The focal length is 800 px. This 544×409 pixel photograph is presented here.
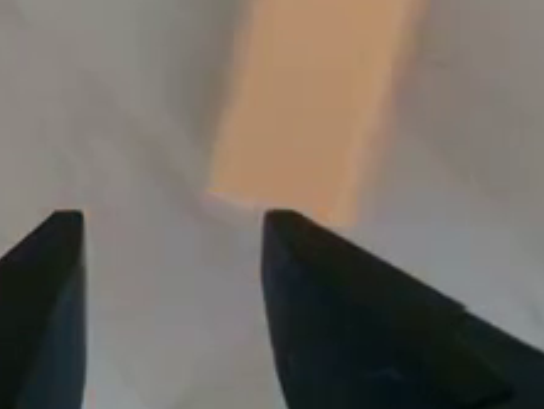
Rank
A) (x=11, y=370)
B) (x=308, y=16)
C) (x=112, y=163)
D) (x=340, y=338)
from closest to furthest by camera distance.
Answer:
(x=11, y=370) → (x=340, y=338) → (x=308, y=16) → (x=112, y=163)

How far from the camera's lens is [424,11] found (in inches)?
6.61

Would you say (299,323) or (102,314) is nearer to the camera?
(299,323)

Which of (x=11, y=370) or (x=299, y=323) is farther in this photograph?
(x=299, y=323)

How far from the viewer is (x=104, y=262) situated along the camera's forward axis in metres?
0.197

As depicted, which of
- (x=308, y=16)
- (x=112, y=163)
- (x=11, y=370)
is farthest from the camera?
(x=112, y=163)

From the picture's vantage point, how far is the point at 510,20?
0.166 meters

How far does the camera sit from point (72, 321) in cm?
8.2

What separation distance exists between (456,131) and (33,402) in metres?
0.126

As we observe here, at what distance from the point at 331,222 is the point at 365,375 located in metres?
0.099

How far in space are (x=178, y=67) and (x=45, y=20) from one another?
0.035 m

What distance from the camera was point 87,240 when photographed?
0.196 metres

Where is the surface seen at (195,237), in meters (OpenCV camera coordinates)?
(-0.019, 0.008, 0.191)

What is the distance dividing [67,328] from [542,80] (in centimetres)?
12.1

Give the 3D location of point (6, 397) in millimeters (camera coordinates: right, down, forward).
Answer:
(-20, 15, 60)

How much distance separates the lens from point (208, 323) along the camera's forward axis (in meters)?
0.196

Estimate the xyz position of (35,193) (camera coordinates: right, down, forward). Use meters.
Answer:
(-0.059, -0.002, 0.195)

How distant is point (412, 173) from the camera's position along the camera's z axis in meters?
0.178

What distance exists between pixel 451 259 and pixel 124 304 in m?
0.077

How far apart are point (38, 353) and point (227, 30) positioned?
12.1 cm

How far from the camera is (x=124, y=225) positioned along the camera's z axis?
19.3 centimetres

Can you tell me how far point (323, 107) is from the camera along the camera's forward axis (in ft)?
0.572
